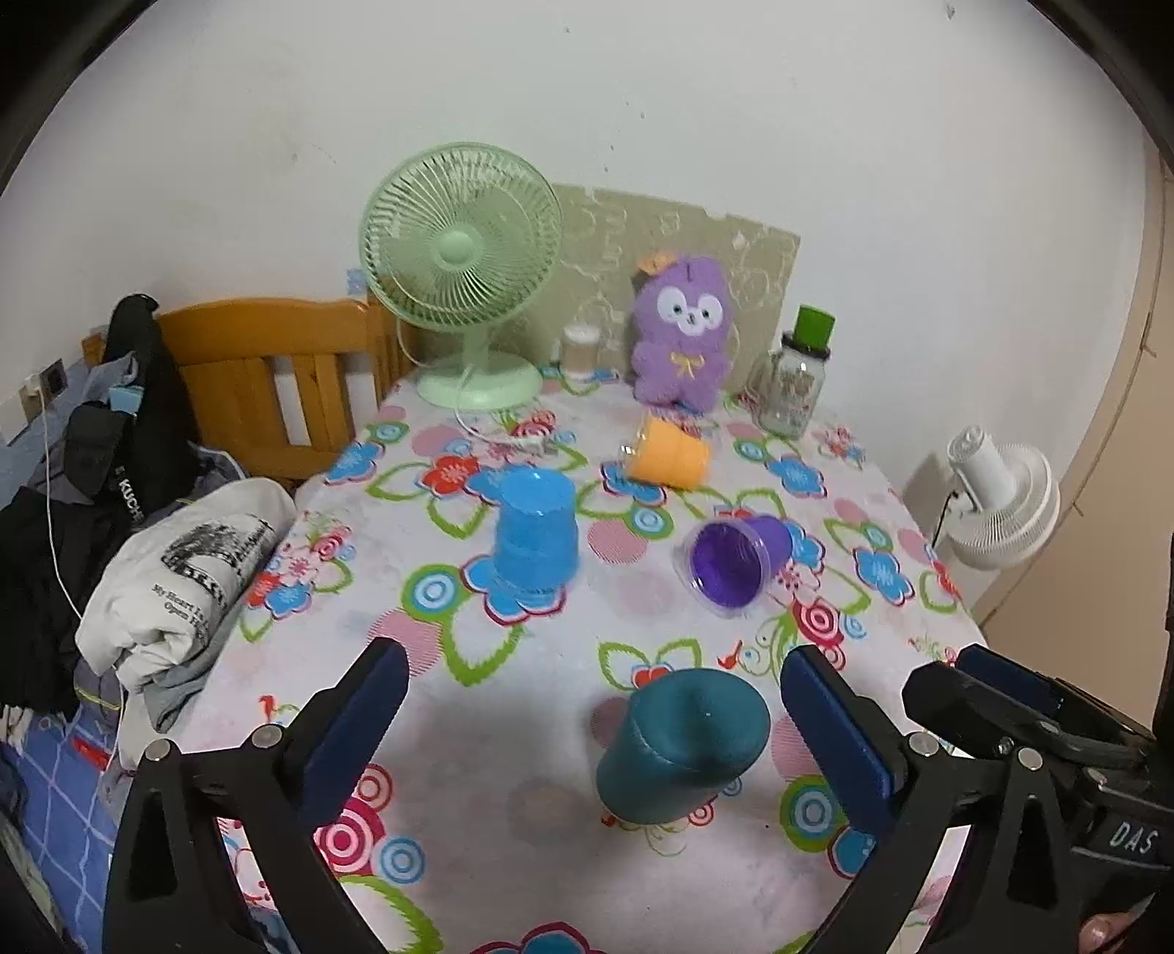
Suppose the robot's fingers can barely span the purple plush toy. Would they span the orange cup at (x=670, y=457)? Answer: Yes
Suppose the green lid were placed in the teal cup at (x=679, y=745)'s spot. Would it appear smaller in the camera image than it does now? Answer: No
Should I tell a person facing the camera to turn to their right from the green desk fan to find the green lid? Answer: No
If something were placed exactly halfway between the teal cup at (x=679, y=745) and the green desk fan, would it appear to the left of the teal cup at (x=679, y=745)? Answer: Yes
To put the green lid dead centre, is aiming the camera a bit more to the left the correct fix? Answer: No
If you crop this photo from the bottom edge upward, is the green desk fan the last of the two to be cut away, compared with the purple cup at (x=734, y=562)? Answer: Yes
